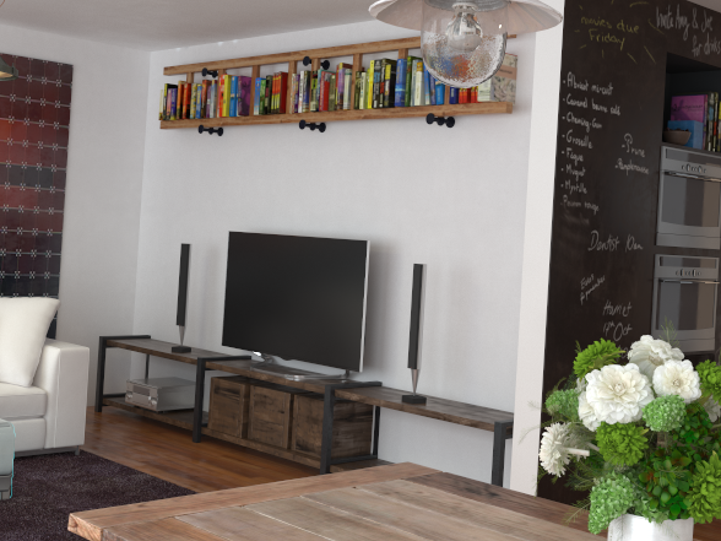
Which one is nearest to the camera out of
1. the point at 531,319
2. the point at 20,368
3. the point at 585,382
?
the point at 585,382

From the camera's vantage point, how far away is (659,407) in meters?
1.63

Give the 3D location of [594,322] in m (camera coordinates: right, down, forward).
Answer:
(1.01, 0.22, 4.73)

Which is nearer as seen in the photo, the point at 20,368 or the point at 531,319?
the point at 531,319

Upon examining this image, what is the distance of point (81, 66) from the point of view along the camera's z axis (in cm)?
734

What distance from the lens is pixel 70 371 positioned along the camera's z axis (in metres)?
5.85

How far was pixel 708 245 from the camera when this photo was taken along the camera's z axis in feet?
17.5

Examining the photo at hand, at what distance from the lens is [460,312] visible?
5.55 metres

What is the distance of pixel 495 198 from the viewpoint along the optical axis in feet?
17.7

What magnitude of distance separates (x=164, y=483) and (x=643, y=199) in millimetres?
2671

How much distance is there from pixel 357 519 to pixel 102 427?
4911 millimetres

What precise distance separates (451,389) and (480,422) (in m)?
0.60

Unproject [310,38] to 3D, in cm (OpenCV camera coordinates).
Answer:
(-30, -139, 644)

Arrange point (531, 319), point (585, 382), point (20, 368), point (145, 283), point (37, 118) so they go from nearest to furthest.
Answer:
point (585, 382) → point (531, 319) → point (20, 368) → point (37, 118) → point (145, 283)

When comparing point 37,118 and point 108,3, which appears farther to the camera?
point 37,118

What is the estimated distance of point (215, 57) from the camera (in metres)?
7.14

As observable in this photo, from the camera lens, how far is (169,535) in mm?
2044

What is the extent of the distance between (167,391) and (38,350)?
1.24 m

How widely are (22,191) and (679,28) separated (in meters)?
4.28

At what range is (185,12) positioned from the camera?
6170mm

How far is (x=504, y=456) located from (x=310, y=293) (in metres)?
1.67

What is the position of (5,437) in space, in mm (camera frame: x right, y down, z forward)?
(-1592, 745, 4930)

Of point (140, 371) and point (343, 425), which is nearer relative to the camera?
point (343, 425)
